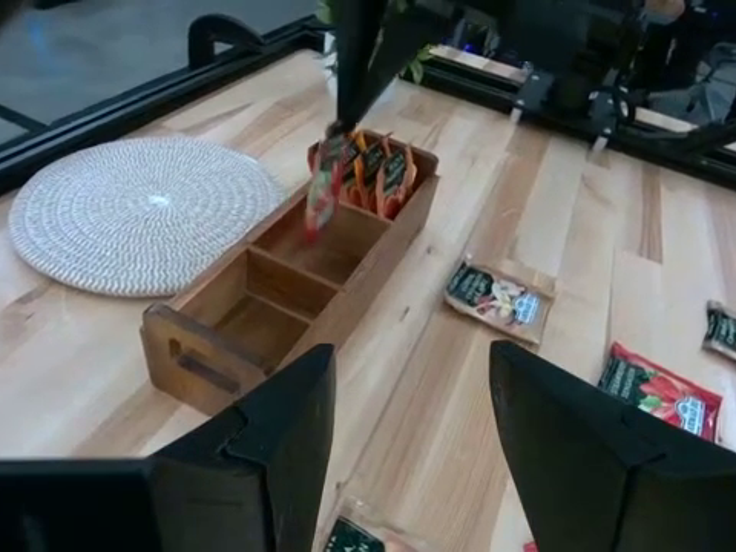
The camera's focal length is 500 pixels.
Query: Q: how far are the fingertips from the red tea sachet located at (638, 382) in cm?
Result: approx 28.5 cm
Query: How far must the jaws travel forward to reach the level of the wooden tray located at (281, 298) in cm?
Result: 19.8 cm or so.
Query: Which way should I jog the tool to line it up with the wooden tray located at (281, 298), left or right?
Result: Should be left.
